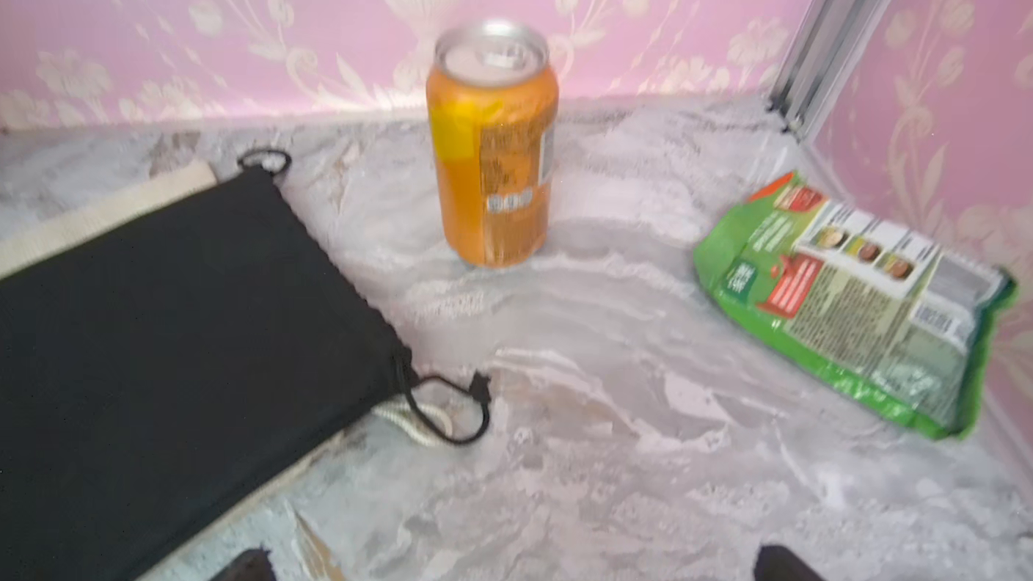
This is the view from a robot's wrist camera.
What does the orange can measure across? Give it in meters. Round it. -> 0.06 metres
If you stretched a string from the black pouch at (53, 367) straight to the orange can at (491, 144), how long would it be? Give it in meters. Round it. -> 0.24 metres
